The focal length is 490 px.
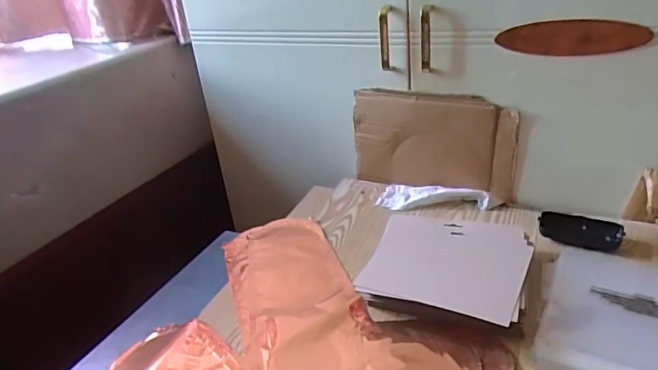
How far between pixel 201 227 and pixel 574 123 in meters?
0.871

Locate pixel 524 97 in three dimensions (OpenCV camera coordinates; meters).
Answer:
(0.301, -0.135, 0.756)

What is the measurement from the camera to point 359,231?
0.804 metres

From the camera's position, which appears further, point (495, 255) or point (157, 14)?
point (157, 14)

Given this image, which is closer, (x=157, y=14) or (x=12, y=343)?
(x=12, y=343)

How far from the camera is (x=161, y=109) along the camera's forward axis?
3.872 feet

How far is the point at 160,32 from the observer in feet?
4.076

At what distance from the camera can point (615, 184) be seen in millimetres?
745

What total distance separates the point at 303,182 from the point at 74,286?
21.47 inches

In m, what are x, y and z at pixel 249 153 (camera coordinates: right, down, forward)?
(-0.190, -0.075, 1.168)

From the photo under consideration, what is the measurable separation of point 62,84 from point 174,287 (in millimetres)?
455

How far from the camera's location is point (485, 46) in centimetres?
74.0

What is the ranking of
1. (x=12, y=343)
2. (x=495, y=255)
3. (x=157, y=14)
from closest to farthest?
(x=495, y=255) < (x=12, y=343) < (x=157, y=14)

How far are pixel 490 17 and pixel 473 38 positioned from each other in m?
0.037

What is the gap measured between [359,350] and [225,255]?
303mm

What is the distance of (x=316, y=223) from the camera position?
0.830 metres

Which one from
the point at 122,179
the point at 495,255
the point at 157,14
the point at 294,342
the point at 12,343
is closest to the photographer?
the point at 294,342

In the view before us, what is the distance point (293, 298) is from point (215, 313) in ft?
0.354

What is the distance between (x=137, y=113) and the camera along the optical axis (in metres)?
1.117

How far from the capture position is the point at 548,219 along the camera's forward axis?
736 mm

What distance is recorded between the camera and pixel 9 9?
4.361 feet

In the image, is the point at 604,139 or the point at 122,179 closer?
the point at 604,139

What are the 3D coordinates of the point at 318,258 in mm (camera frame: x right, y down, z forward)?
(-16, 112, 747)
